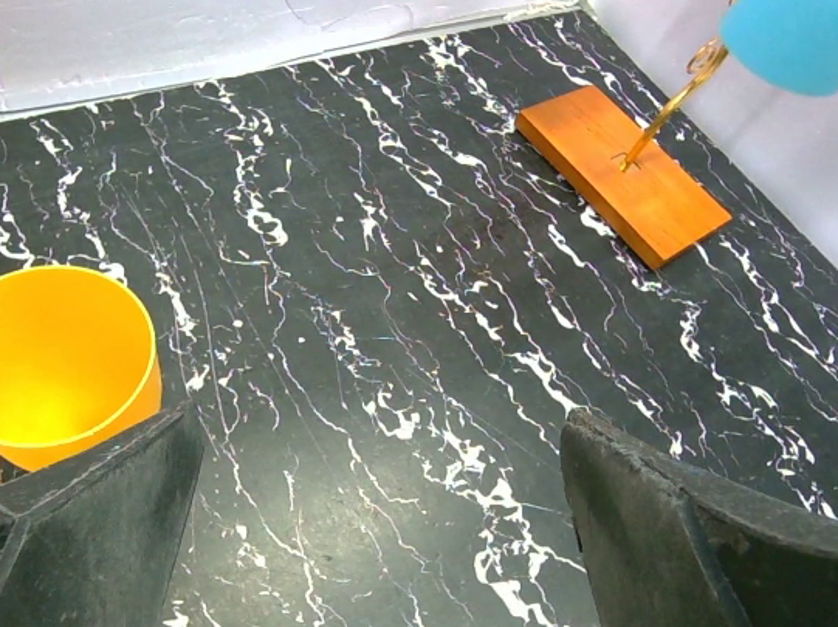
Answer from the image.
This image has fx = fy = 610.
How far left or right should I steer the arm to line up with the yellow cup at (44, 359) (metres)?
left: 0.169 m
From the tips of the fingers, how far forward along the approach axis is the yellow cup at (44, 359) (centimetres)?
10.5 cm
